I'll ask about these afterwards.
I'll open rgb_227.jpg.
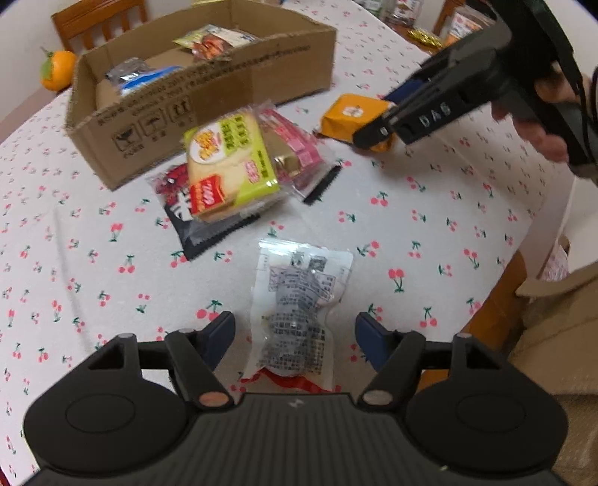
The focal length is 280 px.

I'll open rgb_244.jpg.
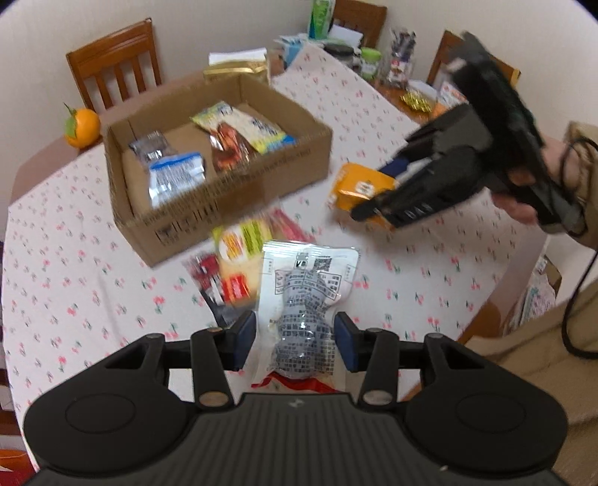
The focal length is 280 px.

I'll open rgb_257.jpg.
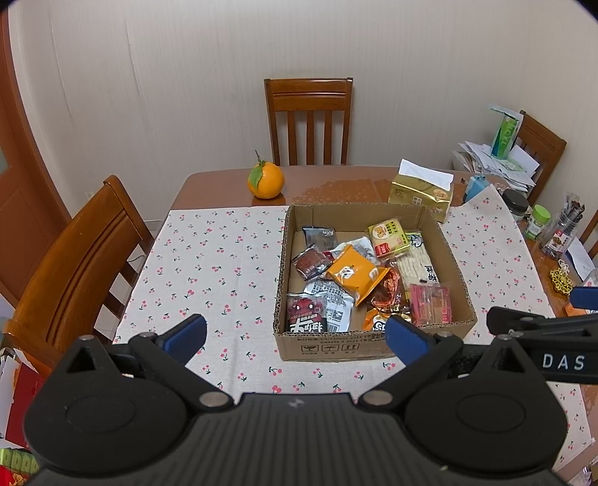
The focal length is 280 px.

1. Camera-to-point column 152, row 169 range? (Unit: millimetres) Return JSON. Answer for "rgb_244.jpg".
{"answer_mm": 323}
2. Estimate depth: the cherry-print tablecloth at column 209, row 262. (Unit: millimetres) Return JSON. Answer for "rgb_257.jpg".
{"answer_mm": 474}
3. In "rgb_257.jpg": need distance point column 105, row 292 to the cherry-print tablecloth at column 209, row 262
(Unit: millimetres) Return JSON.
{"answer_mm": 231}
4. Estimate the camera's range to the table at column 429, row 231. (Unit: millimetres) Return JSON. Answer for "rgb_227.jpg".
{"answer_mm": 199}
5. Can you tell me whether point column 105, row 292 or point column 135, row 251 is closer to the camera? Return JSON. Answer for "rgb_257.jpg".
{"answer": "point column 105, row 292"}
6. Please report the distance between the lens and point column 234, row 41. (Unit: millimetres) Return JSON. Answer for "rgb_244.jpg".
{"answer_mm": 1067}
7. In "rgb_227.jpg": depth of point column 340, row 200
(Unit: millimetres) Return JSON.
{"answer_mm": 206}
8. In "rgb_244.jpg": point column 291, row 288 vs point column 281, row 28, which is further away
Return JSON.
{"answer": "point column 281, row 28"}
